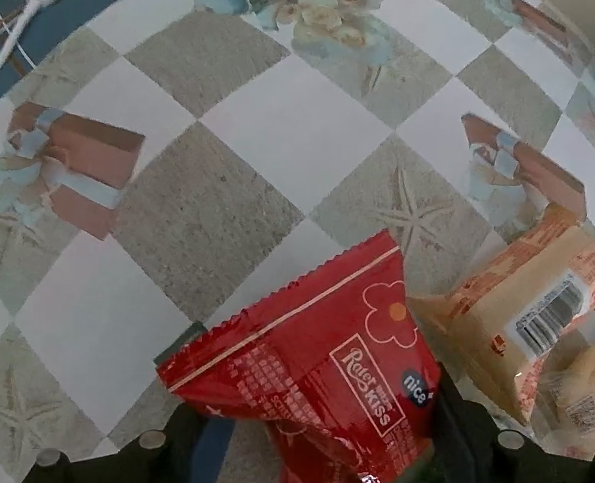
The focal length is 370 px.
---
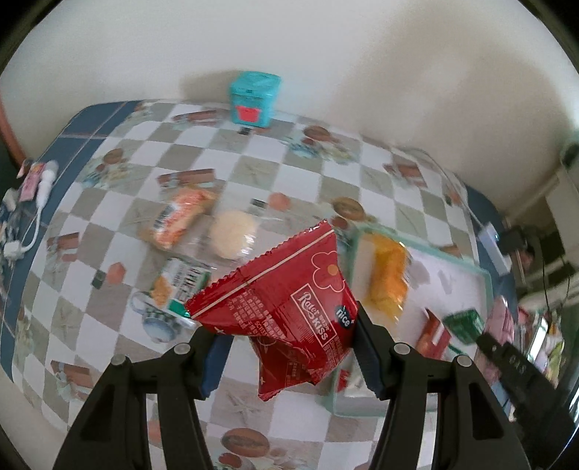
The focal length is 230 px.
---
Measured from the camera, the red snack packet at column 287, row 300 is 3 inches away.
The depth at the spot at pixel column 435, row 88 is 12 inches.
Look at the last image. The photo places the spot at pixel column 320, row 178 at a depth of 14 inches.
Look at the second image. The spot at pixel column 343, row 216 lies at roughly 13 inches from the camera.
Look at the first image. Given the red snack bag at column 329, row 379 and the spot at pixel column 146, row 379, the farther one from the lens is the spot at pixel column 146, row 379.
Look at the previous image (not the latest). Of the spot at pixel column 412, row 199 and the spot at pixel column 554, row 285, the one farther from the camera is the spot at pixel column 412, row 199.
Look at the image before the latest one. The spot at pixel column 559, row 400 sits 5 inches from the camera.
